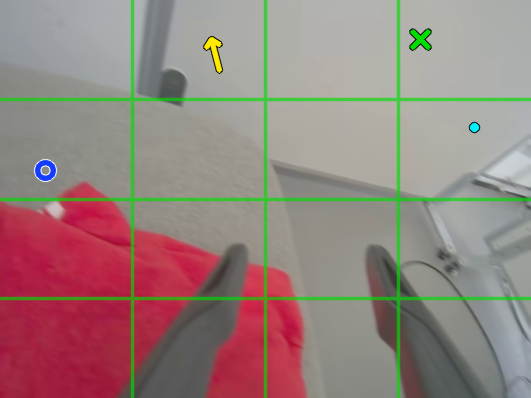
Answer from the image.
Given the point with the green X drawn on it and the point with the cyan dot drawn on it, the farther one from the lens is the point with the cyan dot drawn on it.
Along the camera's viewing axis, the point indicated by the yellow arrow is 23.2 inches out.
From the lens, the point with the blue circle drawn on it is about 10.4 inches away.
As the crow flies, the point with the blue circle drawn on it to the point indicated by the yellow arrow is 17.1 inches.
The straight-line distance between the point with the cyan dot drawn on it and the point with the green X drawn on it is 12.4 inches.
